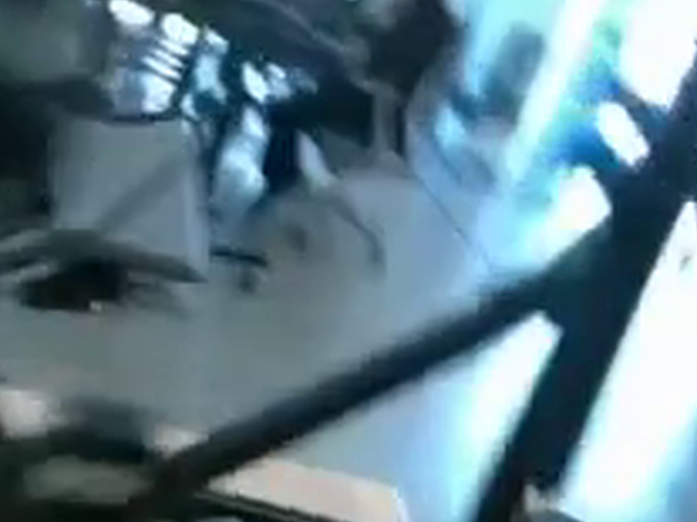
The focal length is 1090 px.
(1) How far is the surface at (136, 213) from me, looking through this camera in m?
Solution: 0.951
(2) Can you tell me which is farther away, the surface at (89, 456) or the surface at (415, 146)?
Solution: surface at (415, 146)
(3) depth of the surface at (196, 368)
Answer in m.
Solution: 2.967
(4) Give me the range from the camera to the surface at (287, 95). Answer in m.
Solution: 3.909
(5) Please determine how far apart the surface at (133, 250) and the surface at (196, 368) are. Answer in m.
Solution: 2.132
